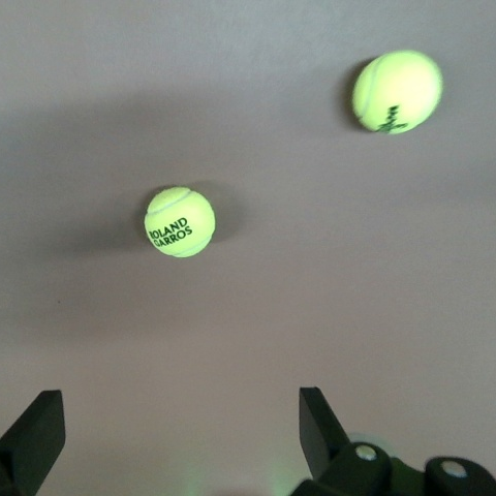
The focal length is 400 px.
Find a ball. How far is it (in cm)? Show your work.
Position in the image: (397, 92)
Endpoints: (353, 91), (441, 91)
Span in pixels = 441 - 353 = 88 px
True span: about 7.0 cm
Depth = focal length * true span / span in pixels = 400 * 7.0 / 88 = 31.8 cm
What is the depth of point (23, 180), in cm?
40.8
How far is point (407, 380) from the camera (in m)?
0.523
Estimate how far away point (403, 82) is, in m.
0.319
